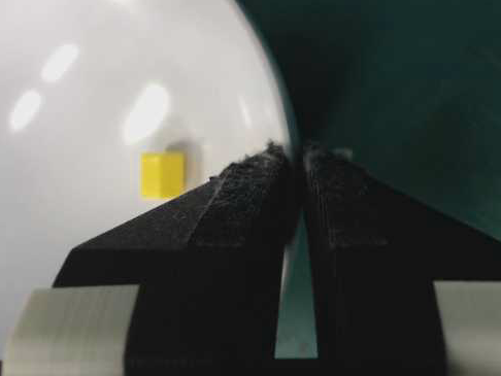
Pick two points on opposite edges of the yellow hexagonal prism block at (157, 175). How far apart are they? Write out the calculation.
Real span ≈ 1.4 cm
Edges: (140, 175), (185, 175)
Span in the image = 185 − 140 = 45 px
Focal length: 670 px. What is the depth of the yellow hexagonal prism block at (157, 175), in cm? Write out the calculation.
Depth = focal length × real span ÷ span in the image = 670 × 1.4 ÷ 45 = 20.8 cm
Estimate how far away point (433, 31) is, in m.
0.220
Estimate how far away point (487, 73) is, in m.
0.214
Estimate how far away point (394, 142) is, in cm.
22.5
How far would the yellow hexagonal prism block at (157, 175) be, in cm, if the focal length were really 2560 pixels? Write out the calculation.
Depth = focal length × real span ÷ span in the image = 2560 × 1.4 ÷ 45 = 79.6 cm
